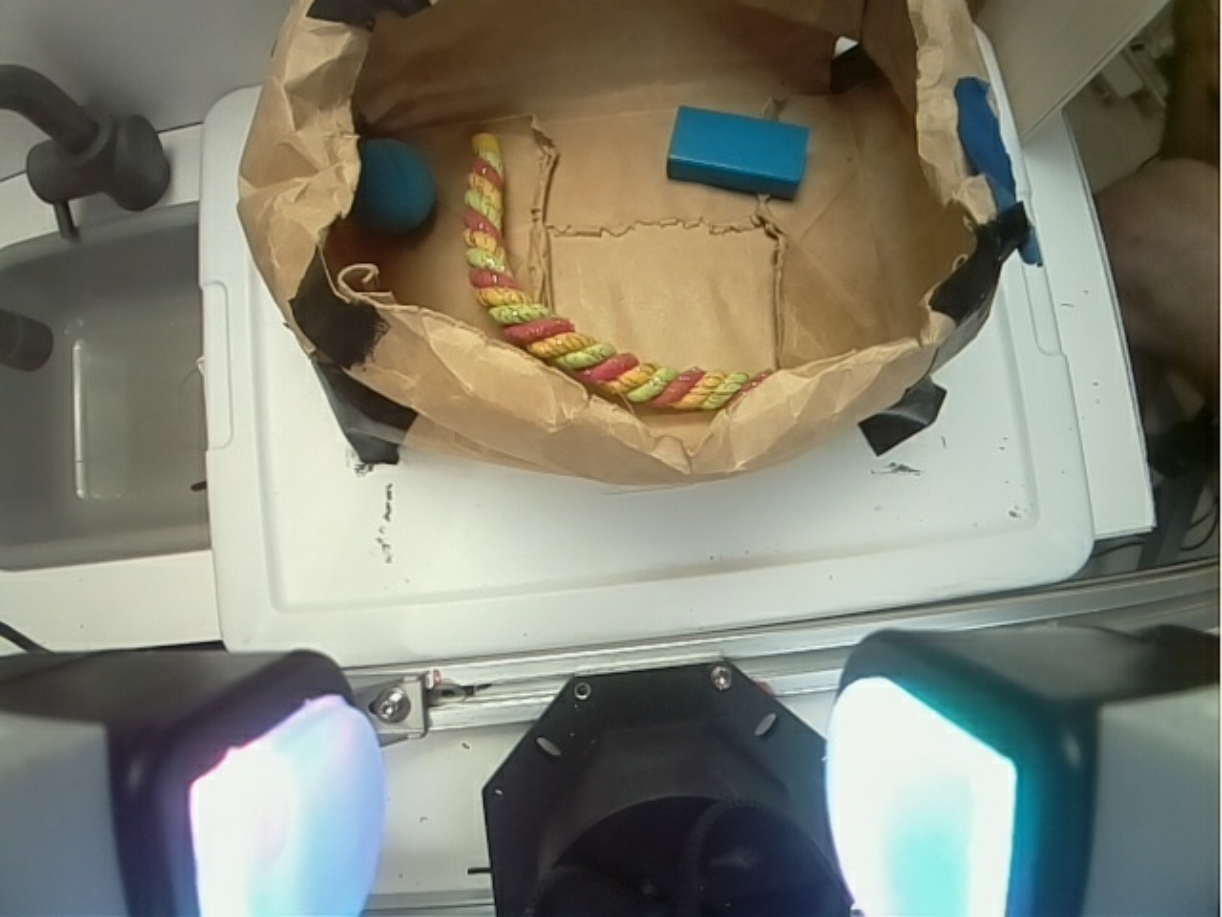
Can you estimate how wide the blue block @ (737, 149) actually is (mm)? around 35 mm
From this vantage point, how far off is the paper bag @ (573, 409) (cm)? around 16.8 cm
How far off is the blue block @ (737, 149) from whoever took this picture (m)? around 0.283 m
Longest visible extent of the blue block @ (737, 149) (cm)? around 6.2 cm
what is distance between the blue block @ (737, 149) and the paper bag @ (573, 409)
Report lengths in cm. around 18.9 cm
